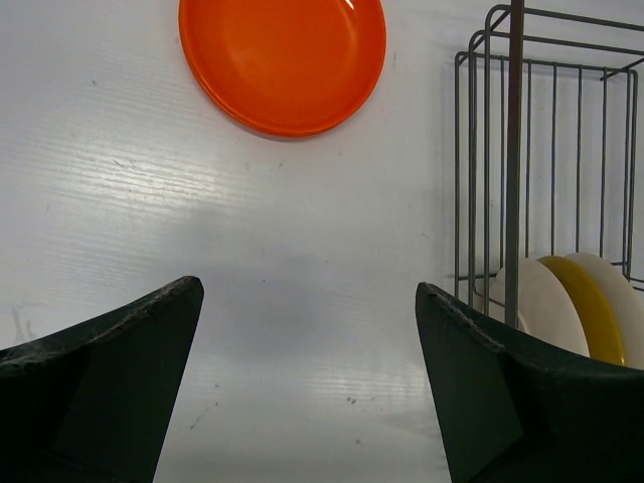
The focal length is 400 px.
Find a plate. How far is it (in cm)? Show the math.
Pixel: (282, 60)
Endpoints: (190, 68), (381, 68)
Size in pixels = 381 - 190 = 191 px
Actual size ~ 14.5 cm
Depth = focal length * actual size / size in pixels = 400 * 14.5 / 191 = 30.4 cm
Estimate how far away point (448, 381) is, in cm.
11.0
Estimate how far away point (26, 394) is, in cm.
6.4
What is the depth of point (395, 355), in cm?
35.5
